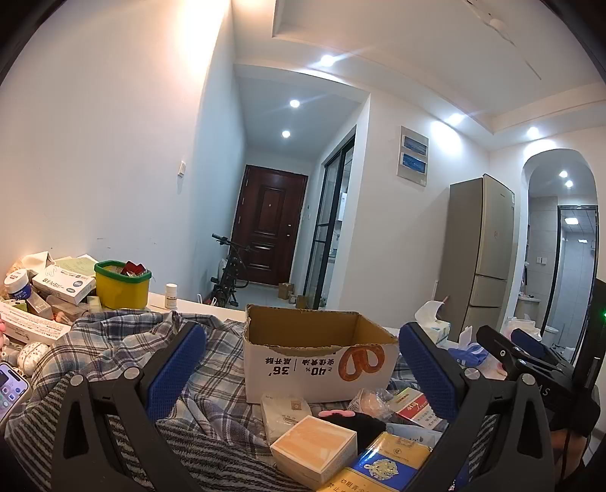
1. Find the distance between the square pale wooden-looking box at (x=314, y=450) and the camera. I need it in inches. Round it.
It's about 5 in away.
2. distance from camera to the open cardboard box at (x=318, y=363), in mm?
Roughly 265 mm from the viewpoint.
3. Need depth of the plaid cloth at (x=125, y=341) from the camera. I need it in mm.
Roughly 258 mm.
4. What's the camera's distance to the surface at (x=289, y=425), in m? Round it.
It's 0.20 m away.
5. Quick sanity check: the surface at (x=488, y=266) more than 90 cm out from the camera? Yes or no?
Yes
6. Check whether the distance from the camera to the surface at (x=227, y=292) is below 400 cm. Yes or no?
Yes
